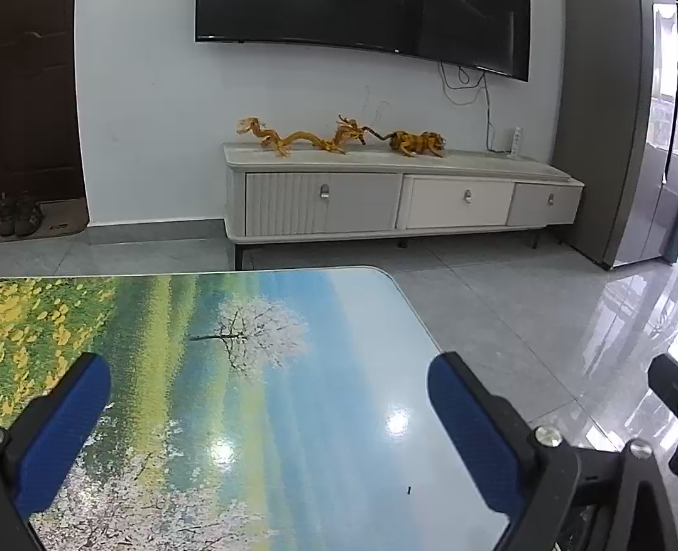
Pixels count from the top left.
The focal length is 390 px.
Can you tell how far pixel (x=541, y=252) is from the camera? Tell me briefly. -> That's 187 centimeters.
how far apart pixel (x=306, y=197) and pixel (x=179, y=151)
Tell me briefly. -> I get 55 centimeters.
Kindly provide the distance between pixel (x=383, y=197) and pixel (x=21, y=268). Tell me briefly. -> It's about 149 centimeters.
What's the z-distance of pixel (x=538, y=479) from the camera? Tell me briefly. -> Roughly 6 centimeters from the viewpoint.
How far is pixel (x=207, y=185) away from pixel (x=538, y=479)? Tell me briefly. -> Looks like 158 centimeters.
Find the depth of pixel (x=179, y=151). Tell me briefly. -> The depth is 137 centimeters.
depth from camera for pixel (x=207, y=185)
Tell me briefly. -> Roughly 147 centimeters from the viewpoint.
